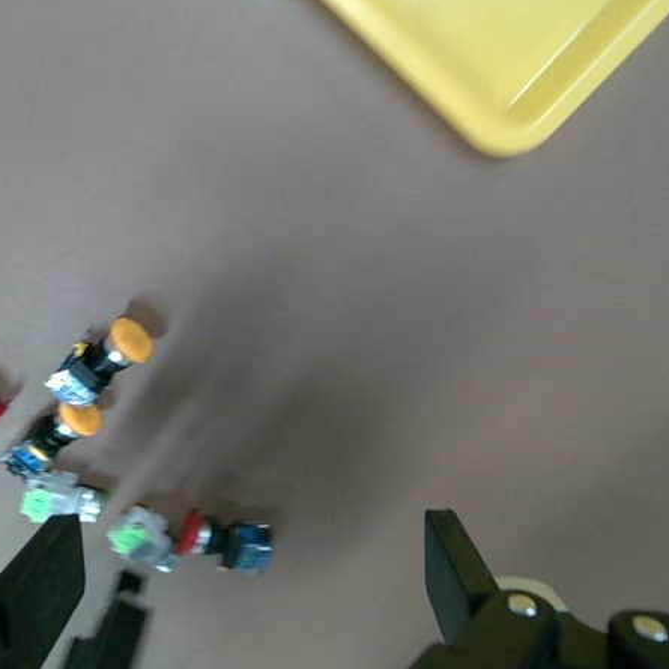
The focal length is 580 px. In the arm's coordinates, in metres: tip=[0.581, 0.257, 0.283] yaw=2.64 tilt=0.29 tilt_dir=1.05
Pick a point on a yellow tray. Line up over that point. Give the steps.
Yellow tray: pixel (504, 33)
Spot straight below the gripper: (275, 237)
Error right in the image ~ 0.150 m
Error up in the image ~ 0.136 m
Image right, in the arm's axes = (cos(yaw), sin(yaw)) = (cos(2.64), sin(2.64)) = (-0.877, 0.481)
Image up, in the arm's axes = (-sin(yaw), cos(yaw)) = (-0.481, -0.877)
Move = error right * image right + error up * image up = 0.150 * (-0.877, 0.481) + 0.136 * (-0.481, -0.877) = (-0.197, -0.047) m
Target = tip + move = (0.581, 0.257) + (-0.197, -0.047) = (0.384, 0.210) m
Length of the move = sqrt((-0.197)**2 + (-0.047)**2) = 0.203 m
Lined up before the move (within 0.02 m)? 0.203 >= 0.02, so no
